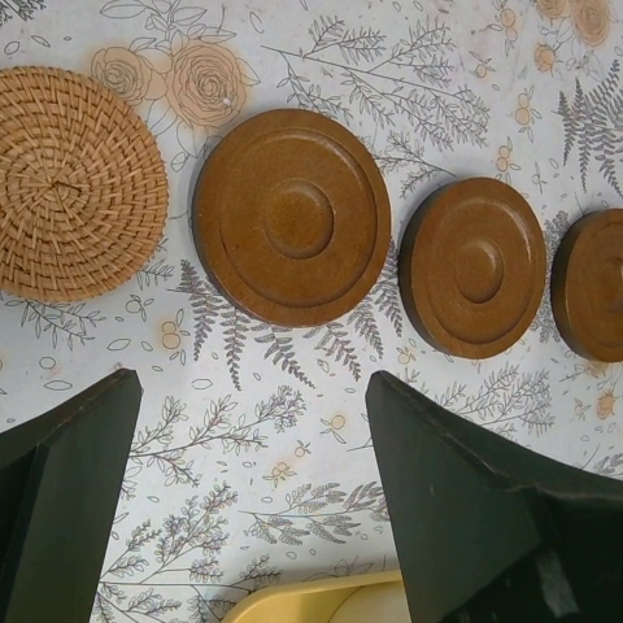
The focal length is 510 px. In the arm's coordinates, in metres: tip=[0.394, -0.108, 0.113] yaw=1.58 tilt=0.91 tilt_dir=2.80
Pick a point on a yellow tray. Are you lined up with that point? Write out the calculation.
Yellow tray: pixel (308, 602)
Spot straight below the gripper: (168, 350)
Error right in the picture ~ 0.077 m
Error up in the picture ~ -0.144 m
Picture right, in the arm's axes = (cos(yaw), sin(yaw)) = (cos(1.58), sin(1.58)) = (-0.009, 1.000)
Picture up, in the arm's axes = (-sin(yaw), cos(yaw)) = (-1.000, -0.009)
Move = error right * picture right + error up * picture up = 0.077 * (-0.009, 1.000) + (-0.144) * (-1.000, -0.009) = (0.143, 0.078) m
Target = tip + move = (0.394, -0.108) + (0.143, 0.078) = (0.537, -0.030) m
Length of the move = sqrt(0.143**2 + 0.078**2) = 0.163 m
Lined up (within 0.02 m)? 0.163 >= 0.02, so no
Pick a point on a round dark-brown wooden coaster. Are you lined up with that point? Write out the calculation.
Round dark-brown wooden coaster: pixel (291, 213)
Spot straight below the gripper: (168, 350)
Error right in the picture ~ 0.061 m
Error up in the picture ~ 0.069 m
Picture right, in the arm's axes = (cos(yaw), sin(yaw)) = (cos(1.58), sin(1.58)) = (-0.009, 1.000)
Picture up, in the arm's axes = (-sin(yaw), cos(yaw)) = (-1.000, -0.009)
Move = error right * picture right + error up * picture up = 0.061 * (-0.009, 1.000) + 0.069 * (-1.000, -0.009) = (-0.070, 0.060) m
Target = tip + move = (0.394, -0.108) + (-0.070, 0.060) = (0.324, -0.048) m
Length of the move = sqrt((-0.070)**2 + 0.060**2) = 0.092 m
Lined up (within 0.02 m)? 0.092 >= 0.02, so no
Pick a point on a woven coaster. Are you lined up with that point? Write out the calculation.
Woven coaster: pixel (46, 184)
Spot straight below the gripper: (168, 350)
Error right in the picture ~ -0.054 m
Error up in the picture ~ 0.073 m
Picture right, in the arm's axes = (cos(yaw), sin(yaw)) = (cos(1.58), sin(1.58)) = (-0.009, 1.000)
Picture up, in the arm's axes = (-sin(yaw), cos(yaw)) = (-1.000, -0.009)
Move = error right * picture right + error up * picture up = -0.054 * (-0.009, 1.000) + 0.073 * (-1.000, -0.009) = (-0.073, -0.055) m
Target = tip + move = (0.394, -0.108) + (-0.073, -0.055) = (0.321, -0.163) m
Length of the move = sqrt((-0.073)**2 + (-0.055)**2) = 0.091 m
Lined up (within 0.02 m)? 0.091 >= 0.02, so no
